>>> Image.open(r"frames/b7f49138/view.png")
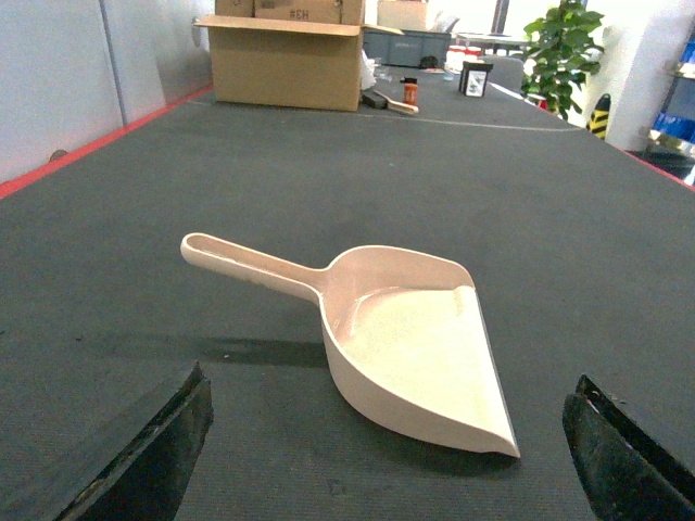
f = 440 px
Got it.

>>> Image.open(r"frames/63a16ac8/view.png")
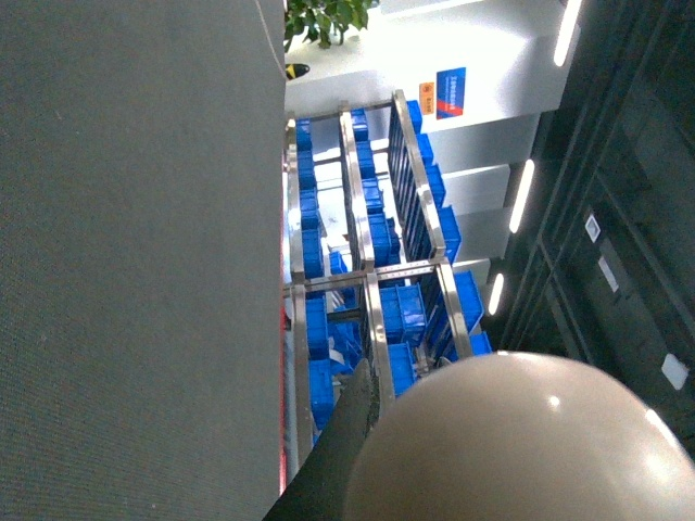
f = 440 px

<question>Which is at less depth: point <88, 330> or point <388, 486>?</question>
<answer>Point <388, 486>.</answer>
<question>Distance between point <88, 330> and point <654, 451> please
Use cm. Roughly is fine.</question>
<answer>~32 cm.</answer>
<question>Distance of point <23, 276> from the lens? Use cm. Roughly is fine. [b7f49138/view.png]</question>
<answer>~49 cm.</answer>
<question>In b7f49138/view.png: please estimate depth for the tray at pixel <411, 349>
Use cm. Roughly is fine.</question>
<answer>~42 cm.</answer>
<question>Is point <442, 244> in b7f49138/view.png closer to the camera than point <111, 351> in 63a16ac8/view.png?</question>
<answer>No.</answer>
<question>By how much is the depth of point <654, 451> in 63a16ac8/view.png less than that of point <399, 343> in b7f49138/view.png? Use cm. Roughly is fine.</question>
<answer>36 cm.</answer>
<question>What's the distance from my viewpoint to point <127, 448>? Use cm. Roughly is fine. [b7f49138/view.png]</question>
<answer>~7 cm.</answer>
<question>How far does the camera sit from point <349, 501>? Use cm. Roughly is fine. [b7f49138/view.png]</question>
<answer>~29 cm.</answer>
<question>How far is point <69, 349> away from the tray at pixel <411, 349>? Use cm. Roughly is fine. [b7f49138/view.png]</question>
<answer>~32 cm.</answer>
